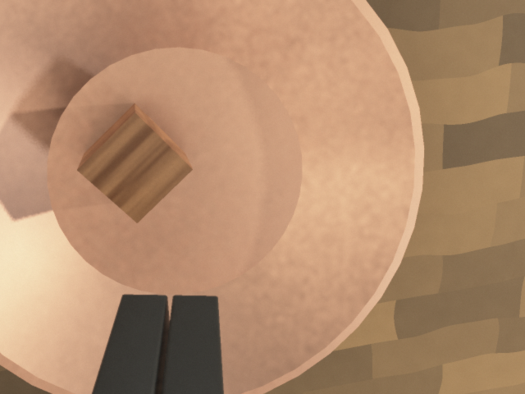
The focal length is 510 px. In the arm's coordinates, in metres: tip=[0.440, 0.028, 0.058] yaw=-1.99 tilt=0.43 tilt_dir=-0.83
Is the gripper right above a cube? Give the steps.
Cube: pixel (134, 163)
Where the gripper would land: (156, 208)
Error right in the image: about -0.007 m
Error up in the image: about 0.020 m
Image right, in the arm's axes = (cos(yaw), sin(yaw)) = (cos(-1.99), sin(-1.99)) = (-0.407, -0.913)
Image up, in the arm's axes = (-sin(yaw), cos(yaw)) = (0.913, -0.407)
Move = error right * image right + error up * image up = -0.007 * (-0.407, -0.913) + 0.020 * (0.913, -0.407) = (0.021, -0.002) m
Target = tip + move = (0.440, 0.028) + (0.021, -0.002) = (0.461, 0.026) m
Length of the move = sqrt(0.021^2 + (-0.002)^2) = 0.021 m
Lined up (within 0.02 m)? 0.021 >= 0.02, so no
